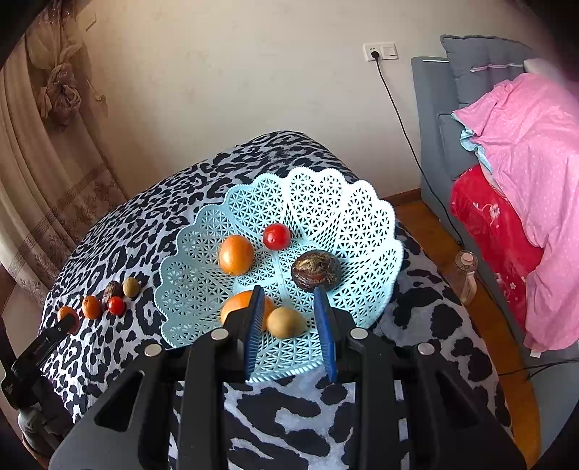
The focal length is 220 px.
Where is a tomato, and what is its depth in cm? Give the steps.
Location: (276, 236)
Endpoints: (262, 236), (291, 236)
Size in the image = 291 - 262 = 29 px
True size ≈ 3.0 cm
Depth = focal length · true size / size in the image = 220 · 3.0 / 29 = 22.8 cm
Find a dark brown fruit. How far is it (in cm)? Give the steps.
Location: (316, 270)
Endpoints: (290, 272), (341, 269)
Size in the image = √((341 - 290)² + (272 - 269)²) = 51 px
True size ≈ 4.4 cm
Depth = focal length · true size / size in the image = 220 · 4.4 / 51 = 19.0 cm
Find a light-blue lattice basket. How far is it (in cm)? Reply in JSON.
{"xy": [326, 206], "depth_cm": 23.3}
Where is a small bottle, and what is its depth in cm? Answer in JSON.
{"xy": [467, 277], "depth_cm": 62.5}
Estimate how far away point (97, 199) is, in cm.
90.5
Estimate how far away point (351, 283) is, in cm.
17.6
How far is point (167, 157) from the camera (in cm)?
97.6
